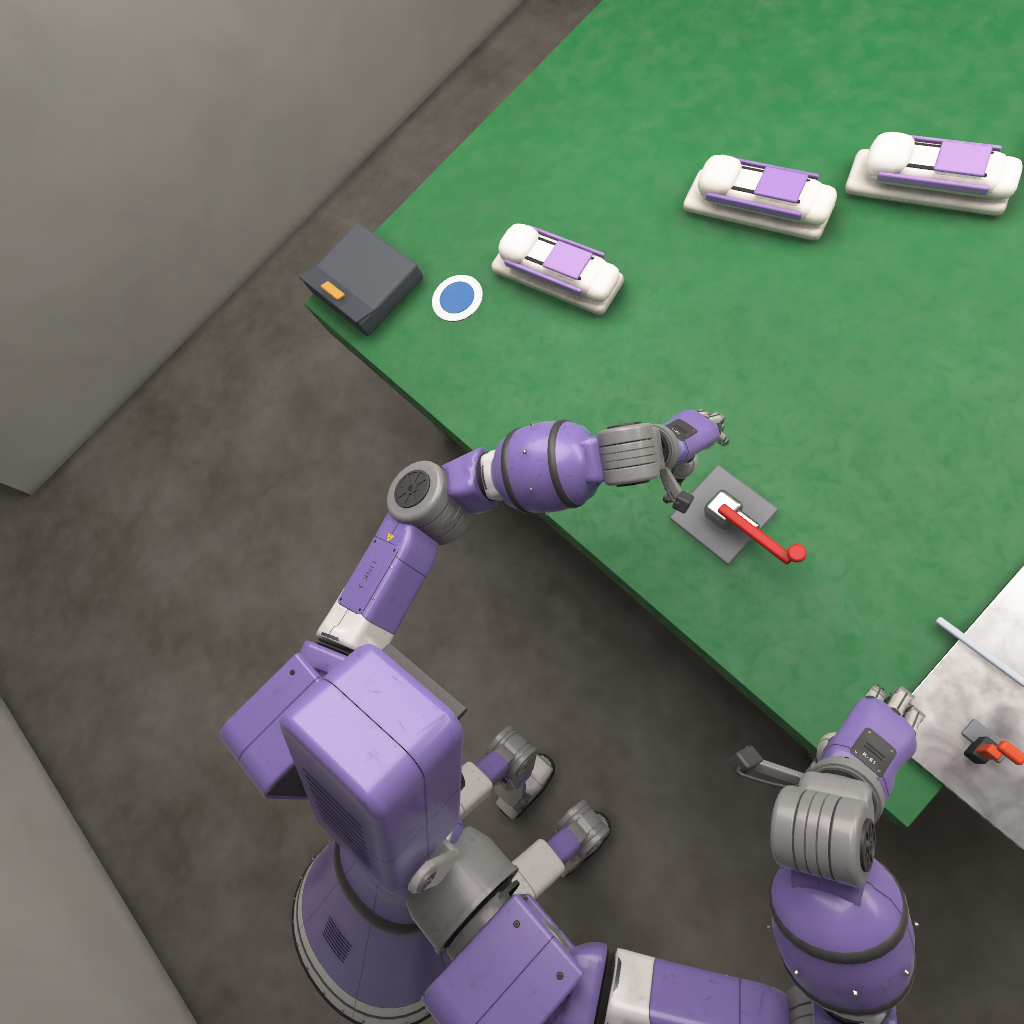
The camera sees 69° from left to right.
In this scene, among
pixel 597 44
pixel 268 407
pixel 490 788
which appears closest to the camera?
pixel 490 788

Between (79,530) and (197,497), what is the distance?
1.532ft

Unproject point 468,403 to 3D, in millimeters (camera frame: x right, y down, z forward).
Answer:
(-86, -214, 1468)

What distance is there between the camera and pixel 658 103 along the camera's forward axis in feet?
5.189

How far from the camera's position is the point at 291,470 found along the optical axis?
8.067ft

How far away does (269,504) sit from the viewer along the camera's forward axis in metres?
2.439

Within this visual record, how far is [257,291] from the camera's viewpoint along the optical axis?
2738 mm

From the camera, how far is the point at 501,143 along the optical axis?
1.653 meters

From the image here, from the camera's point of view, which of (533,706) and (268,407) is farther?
(268,407)

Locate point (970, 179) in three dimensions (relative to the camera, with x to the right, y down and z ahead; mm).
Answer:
(791, -574, 1282)

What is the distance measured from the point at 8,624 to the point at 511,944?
8.179 feet

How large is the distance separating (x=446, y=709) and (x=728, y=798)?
1494mm

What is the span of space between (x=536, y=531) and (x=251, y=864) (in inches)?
48.57

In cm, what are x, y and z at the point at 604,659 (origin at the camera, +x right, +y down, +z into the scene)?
(25.2, 40.1, 202.2)

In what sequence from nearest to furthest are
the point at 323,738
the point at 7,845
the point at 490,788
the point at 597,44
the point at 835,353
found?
1. the point at 323,738
2. the point at 835,353
3. the point at 490,788
4. the point at 597,44
5. the point at 7,845

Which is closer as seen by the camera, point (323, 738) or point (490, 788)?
point (323, 738)

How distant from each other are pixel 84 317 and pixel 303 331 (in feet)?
2.253

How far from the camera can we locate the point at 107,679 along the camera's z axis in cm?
238.4

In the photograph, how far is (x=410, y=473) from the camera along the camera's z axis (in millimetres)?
1007

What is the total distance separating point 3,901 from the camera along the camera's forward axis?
1840 millimetres

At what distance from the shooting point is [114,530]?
256.0 centimetres

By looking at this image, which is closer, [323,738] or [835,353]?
[323,738]

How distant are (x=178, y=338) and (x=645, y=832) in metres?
2.286
